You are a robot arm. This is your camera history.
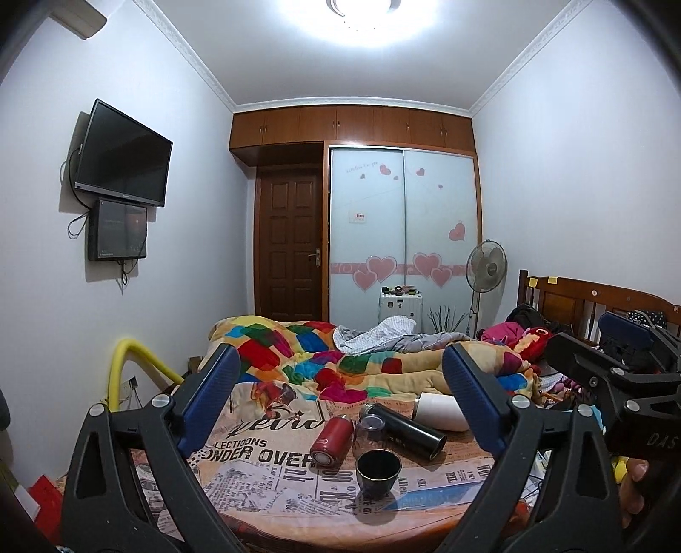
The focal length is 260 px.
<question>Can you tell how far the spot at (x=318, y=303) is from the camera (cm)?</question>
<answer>approximately 305.0 cm</answer>
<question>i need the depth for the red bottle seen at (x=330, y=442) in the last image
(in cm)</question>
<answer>approximately 42.6 cm</answer>
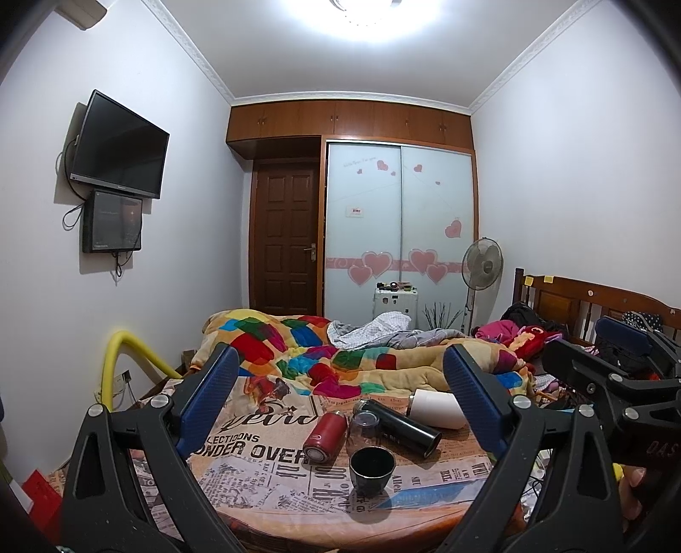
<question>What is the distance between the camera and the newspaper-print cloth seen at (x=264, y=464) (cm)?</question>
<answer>approximately 40.1 cm</answer>
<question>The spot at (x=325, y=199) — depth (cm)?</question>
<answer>approximately 236.9 cm</answer>
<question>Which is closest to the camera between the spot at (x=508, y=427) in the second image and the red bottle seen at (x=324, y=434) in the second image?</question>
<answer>the spot at (x=508, y=427) in the second image</answer>
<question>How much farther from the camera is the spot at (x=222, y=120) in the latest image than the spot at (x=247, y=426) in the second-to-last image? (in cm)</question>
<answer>154.3 cm</answer>
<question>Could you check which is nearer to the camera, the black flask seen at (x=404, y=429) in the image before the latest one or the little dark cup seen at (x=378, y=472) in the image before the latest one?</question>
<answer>the little dark cup</answer>
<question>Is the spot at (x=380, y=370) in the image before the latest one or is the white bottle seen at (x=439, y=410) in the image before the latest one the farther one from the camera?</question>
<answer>the spot at (x=380, y=370) in the image before the latest one</answer>
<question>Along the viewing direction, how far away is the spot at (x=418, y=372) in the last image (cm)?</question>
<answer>approximately 87.4 cm</answer>
